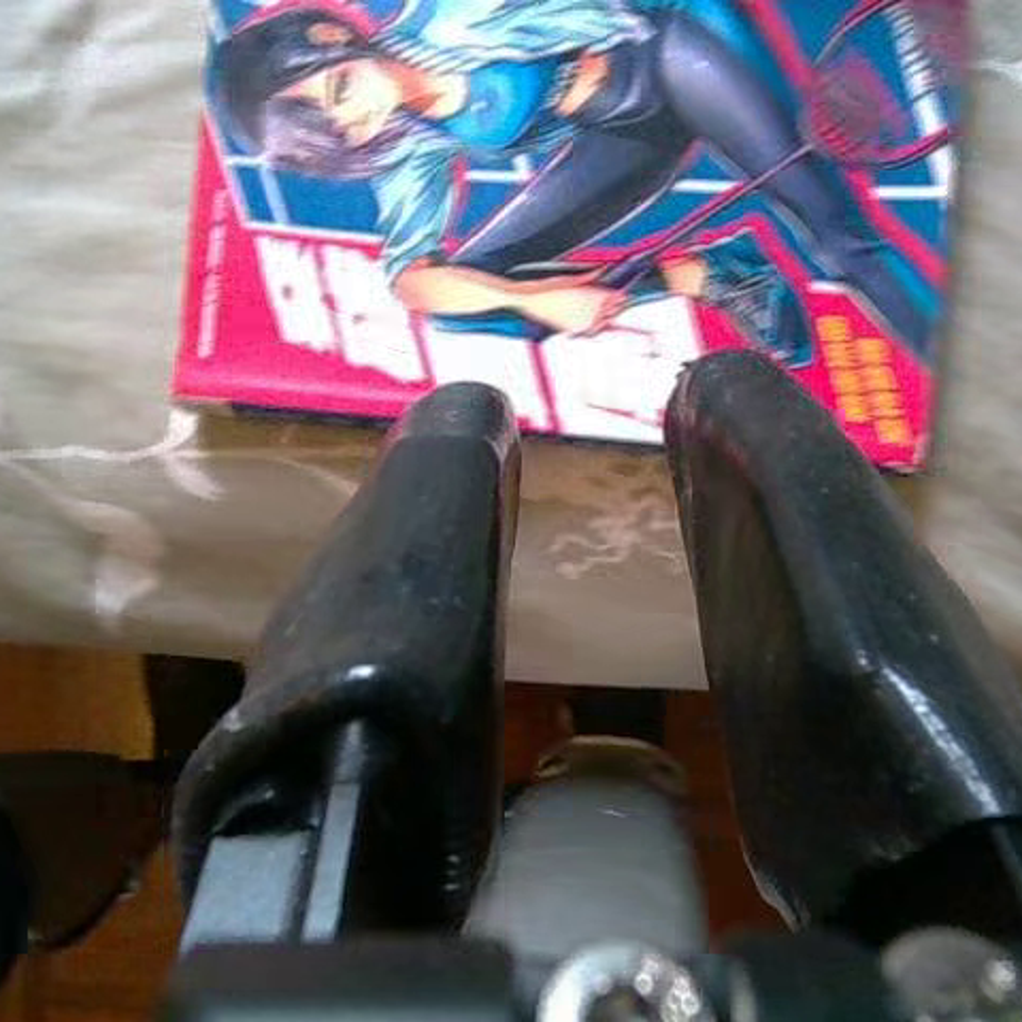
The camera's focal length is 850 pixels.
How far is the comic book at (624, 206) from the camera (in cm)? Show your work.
Real span ≈ 18.6 cm
Endpoints: (198, 167), (951, 237)
Span in pixels = sqrt((951 - 198)^2 + (237 - 167)^2) = 756 px
Distance from the camera = focal length * real span / span in pixels = 850 * 18.6 / 756 = 20.9 cm
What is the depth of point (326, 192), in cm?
21.1
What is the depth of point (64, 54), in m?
0.220
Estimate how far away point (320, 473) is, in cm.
21.8
